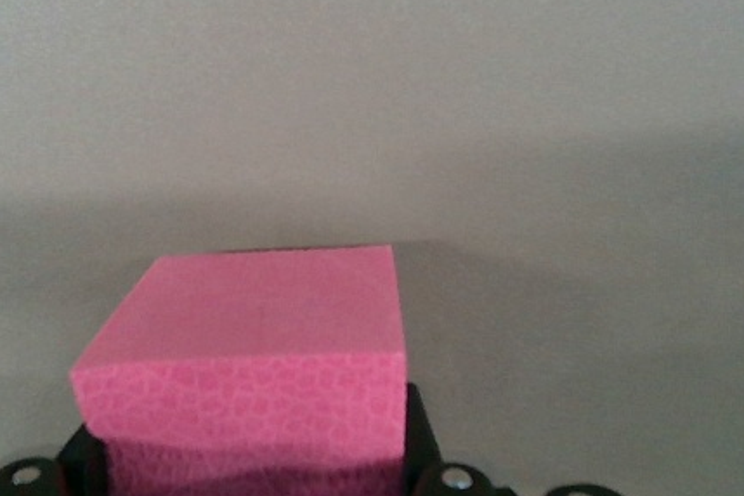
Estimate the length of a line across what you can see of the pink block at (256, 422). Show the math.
True size ≈ 5.9 cm
Edges: (91, 430), (403, 415)
Apparent size = √((403 − 91)² + (430 − 415)²) = 312 px
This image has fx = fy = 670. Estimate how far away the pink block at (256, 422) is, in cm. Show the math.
Depth = focal length × true size / apparent size = 670 × 5.9 / 312 = 12.7 cm
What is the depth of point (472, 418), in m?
0.197
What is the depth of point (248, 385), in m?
0.120
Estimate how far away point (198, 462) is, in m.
0.124
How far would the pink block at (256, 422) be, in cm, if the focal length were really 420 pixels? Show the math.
Depth = focal length × true size / apparent size = 420 × 5.9 / 312 = 7.9 cm
